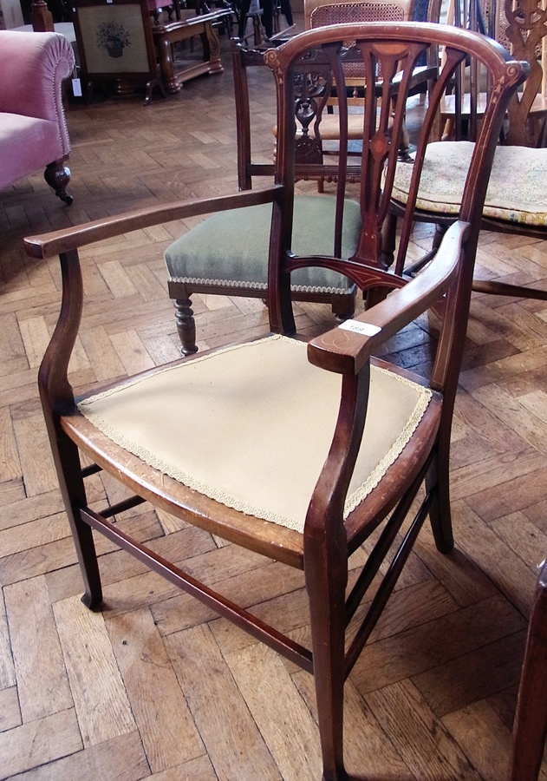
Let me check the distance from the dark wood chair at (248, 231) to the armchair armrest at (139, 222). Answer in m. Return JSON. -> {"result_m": 0.66}
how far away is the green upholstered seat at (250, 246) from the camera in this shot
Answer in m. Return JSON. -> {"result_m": 2.18}
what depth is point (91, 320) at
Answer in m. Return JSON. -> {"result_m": 2.74}
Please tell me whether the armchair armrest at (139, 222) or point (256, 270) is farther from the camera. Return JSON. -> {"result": "point (256, 270)"}
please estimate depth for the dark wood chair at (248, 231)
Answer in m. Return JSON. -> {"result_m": 2.22}
